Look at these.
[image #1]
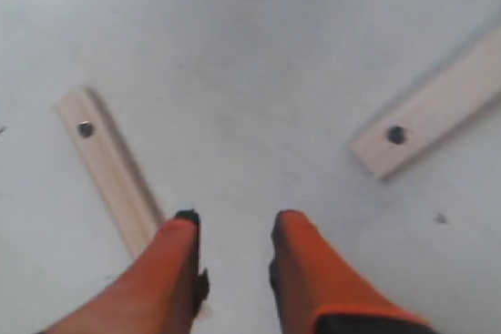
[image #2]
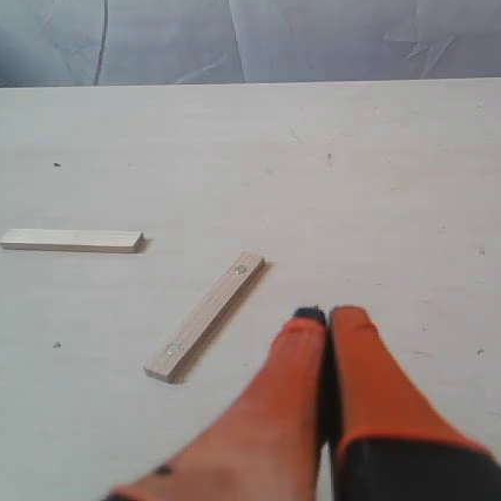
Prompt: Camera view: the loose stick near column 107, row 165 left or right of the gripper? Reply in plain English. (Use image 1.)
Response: The side of the gripper that the loose stick near column 107, row 165 is on is the left.

